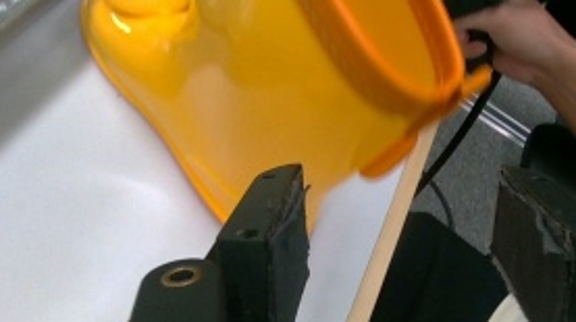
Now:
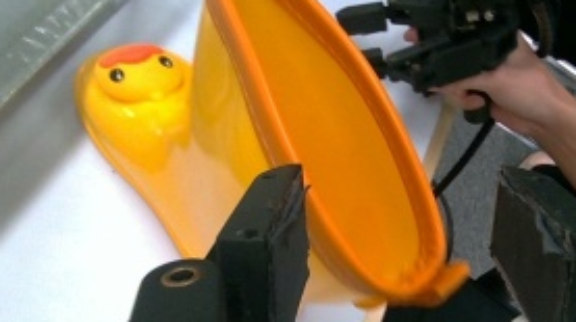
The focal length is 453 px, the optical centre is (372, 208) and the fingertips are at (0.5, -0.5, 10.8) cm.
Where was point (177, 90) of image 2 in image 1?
[184, 11]
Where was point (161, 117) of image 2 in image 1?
[168, 34]
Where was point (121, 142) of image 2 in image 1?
[126, 58]
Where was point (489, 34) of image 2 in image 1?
out of view
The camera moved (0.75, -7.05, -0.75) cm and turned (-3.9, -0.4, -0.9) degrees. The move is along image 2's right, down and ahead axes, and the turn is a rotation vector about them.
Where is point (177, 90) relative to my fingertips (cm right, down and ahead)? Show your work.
Match in image 1: (184, 11)
Lens distortion: small
Without the rotation = (184, 11) rotated by (3.9, 0.4, 0.9) degrees = (185, -29)
Disparity in y = -29 - 90 = -119 px
Pixels from centre = -29 - 208 = -237 px
Depth = (focal length * move down - pixels from centre * move ahead) / disparity = (453 * (-7.05) - (-237) * (-0.75)) / (-119) = (-3193.65 - 177.75) / (-119) = -3371.4 / (-119) = 28.3 cm
Right of the camera = (x - centre x) * depth / focal length = (177 - 372) * 28.3 / 453 = -12.2 cm
Down from the camera = (y - centre y) * depth / focal length = (90 - 208) * 28.3 / 453 = -7.4 cm
Offset = (right, down, depth) - fingertips = (-12.2, -7.4, 28.3) - (0.5, -0.5, 10.8) = (-12.7, -6.9, 17.5) cm
If I closed now, would that point be between the fingertips? no
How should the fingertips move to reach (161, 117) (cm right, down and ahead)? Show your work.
Match in image 1: (168, 34)
Lens distortion: small
Without the rotation = (168, 34) rotated by (3.9, 0.4, 0.9) degrees = (169, -5)
Disparity in y = -5 - 117 = -122 px
Pixels from centre = -5 - 208 = -213 px
Depth = (focal length * move down - pixels from centre * move ahead) / disparity = (453 * (-7.05) - (-213) * (-0.75)) / (-122) = (-3193.65 - 159.75) / (-122) = -3353.4 / (-122) = 27.5 cm
Right of the camera = (x - centre x) * depth / focal length = (161 - 372) * 27.5 / 453 = -12.8 cm
Down from the camera = (y - centre y) * depth / focal length = (117 - 208) * 27.5 / 453 = -5.5 cm
Offset = (right, down, depth) - fingertips = (-12.8, -5.5, 27.5) - (0.5, -0.5, 10.8) = (-13.3, -5.0, 16.7) cm
If I closed now, would that point be between the fingertips? no
